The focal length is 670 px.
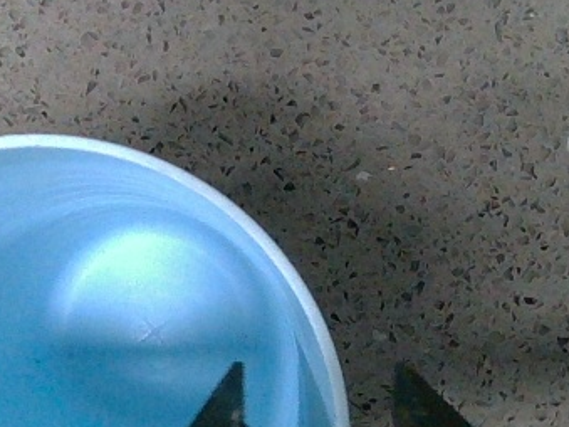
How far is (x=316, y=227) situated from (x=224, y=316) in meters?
0.031

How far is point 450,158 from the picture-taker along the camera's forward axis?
162mm

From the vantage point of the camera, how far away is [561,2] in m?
0.163

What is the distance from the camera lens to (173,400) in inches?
6.22

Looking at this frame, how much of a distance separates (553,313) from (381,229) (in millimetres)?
45

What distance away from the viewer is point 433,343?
160mm

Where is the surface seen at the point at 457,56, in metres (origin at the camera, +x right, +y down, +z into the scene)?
(0.041, -0.038, 0.163)

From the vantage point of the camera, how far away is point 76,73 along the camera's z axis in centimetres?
16.4

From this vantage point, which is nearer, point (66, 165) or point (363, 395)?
point (66, 165)

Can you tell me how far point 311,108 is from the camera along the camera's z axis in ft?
0.534

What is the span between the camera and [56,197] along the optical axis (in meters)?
0.115

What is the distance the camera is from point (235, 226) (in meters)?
0.085

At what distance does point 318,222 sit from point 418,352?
3.9cm

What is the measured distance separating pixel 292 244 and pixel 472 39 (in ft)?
0.214

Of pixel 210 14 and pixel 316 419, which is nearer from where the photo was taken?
pixel 316 419

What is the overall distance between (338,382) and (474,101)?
0.103 meters

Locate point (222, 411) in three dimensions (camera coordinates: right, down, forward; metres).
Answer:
(-0.008, 0.025, 0.084)

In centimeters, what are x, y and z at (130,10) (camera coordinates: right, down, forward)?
(-3.8, -5.0, 16.4)

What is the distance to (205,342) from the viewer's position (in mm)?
159

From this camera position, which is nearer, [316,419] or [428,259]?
[316,419]

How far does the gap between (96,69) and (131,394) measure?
80 mm
